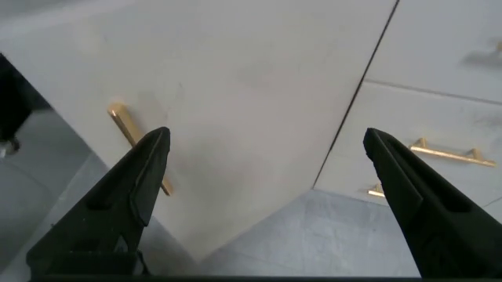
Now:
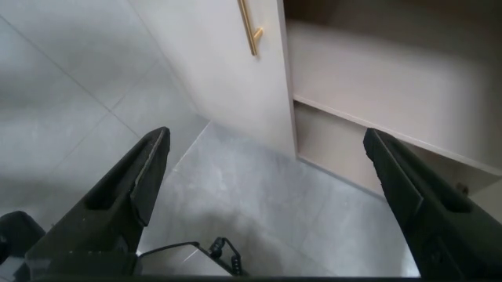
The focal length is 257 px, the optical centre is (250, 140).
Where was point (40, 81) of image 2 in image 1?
out of view
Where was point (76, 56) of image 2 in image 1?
out of view
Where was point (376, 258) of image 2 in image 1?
[274, 228]
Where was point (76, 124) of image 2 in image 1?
out of view
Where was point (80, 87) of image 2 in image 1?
out of view
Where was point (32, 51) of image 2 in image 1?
out of view
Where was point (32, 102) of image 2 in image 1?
out of view
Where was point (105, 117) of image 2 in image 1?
out of view
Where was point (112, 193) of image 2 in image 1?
on the gripper
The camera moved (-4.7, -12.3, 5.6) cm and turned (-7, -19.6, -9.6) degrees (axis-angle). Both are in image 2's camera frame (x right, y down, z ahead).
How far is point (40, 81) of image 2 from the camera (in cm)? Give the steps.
Match in image 1: out of view, so can't triangulate
Depth: about 54.3 cm
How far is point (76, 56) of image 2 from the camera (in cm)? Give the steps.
Match in image 1: out of view, so can't triangulate
Depth: about 57.6 cm
